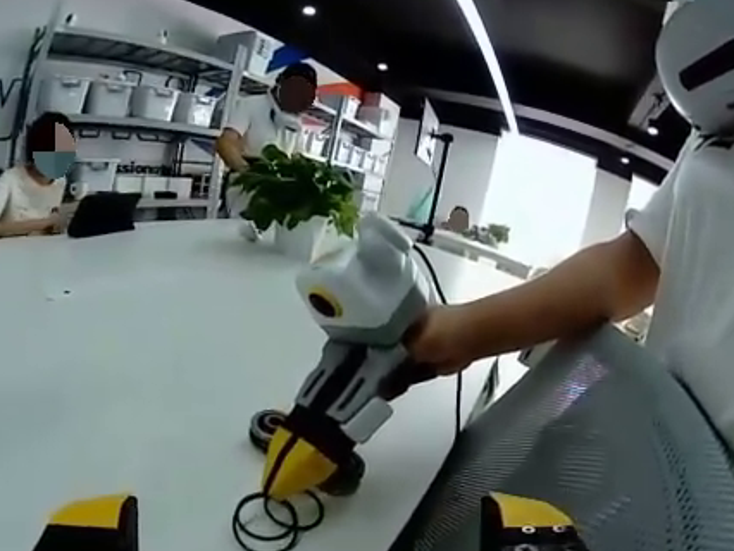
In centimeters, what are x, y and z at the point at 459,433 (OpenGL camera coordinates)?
(10.4, -16.6, -35.9)

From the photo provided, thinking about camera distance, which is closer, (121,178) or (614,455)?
(614,455)

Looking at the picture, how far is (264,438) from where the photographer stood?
0.868 ft

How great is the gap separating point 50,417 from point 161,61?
9.305 feet

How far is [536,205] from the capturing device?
5.308 meters

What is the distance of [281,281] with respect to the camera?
0.753 meters

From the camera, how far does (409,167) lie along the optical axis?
5.822 metres

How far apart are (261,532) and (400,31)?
4.925 meters

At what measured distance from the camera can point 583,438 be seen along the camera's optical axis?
202 mm

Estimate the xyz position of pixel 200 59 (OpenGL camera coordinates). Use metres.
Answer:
(-1.108, 1.624, -2.099)

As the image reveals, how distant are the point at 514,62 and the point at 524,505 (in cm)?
509.6

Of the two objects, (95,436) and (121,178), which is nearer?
(95,436)

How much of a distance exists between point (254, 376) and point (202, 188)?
2934 millimetres

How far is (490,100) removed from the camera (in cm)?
477.2

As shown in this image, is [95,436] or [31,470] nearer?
[31,470]

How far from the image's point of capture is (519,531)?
7.5 cm

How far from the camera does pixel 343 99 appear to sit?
3.802 meters
